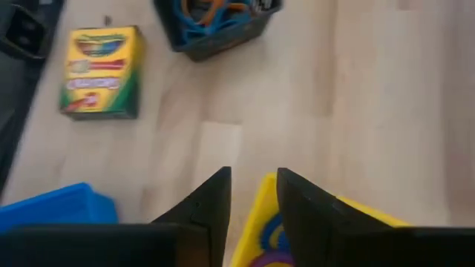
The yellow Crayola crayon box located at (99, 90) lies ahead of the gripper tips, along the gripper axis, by 15 centimetres.
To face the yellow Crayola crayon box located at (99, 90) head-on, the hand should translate 15 centimetres to the left and 1 centimetre up.
